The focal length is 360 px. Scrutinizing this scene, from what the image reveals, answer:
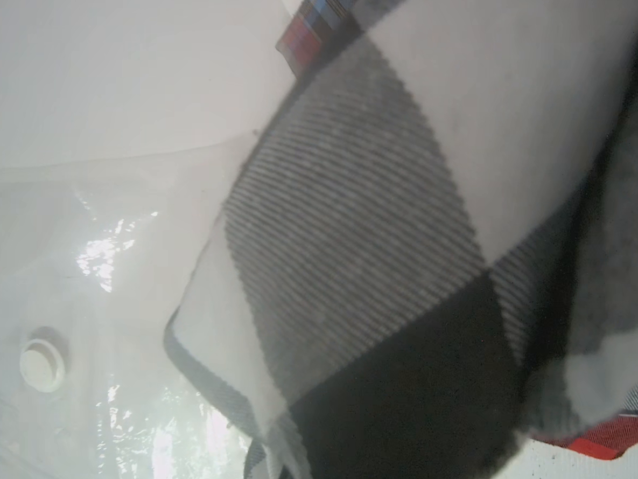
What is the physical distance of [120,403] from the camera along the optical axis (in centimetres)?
34.8

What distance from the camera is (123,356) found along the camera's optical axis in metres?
0.341

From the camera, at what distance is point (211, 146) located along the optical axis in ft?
0.985

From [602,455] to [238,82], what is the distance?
356 millimetres

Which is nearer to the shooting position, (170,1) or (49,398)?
(170,1)

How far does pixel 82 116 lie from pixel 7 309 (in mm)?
208

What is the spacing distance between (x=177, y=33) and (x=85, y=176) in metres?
0.151

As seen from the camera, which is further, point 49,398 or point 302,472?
point 49,398

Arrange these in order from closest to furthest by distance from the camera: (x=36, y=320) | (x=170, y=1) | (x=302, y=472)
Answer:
1. (x=302, y=472)
2. (x=170, y=1)
3. (x=36, y=320)

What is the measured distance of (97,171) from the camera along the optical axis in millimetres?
326

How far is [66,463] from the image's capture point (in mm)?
369

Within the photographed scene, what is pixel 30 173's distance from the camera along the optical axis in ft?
1.116

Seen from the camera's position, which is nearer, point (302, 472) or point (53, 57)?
point (302, 472)

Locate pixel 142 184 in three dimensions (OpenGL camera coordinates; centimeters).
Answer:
(-16.0, 4.7, -31.8)

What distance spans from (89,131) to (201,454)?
0.300 meters

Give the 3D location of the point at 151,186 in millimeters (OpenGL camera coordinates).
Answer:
(-151, 44, -317)

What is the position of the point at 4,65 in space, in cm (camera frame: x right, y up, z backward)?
(-30.8, 15.8, -33.4)

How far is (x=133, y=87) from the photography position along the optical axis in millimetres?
309

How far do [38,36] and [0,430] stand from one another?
0.388m

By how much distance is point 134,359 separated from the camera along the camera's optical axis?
339mm

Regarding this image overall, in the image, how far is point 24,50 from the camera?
328 millimetres

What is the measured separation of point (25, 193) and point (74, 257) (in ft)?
0.261

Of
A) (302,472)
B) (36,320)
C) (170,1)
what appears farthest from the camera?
(36,320)
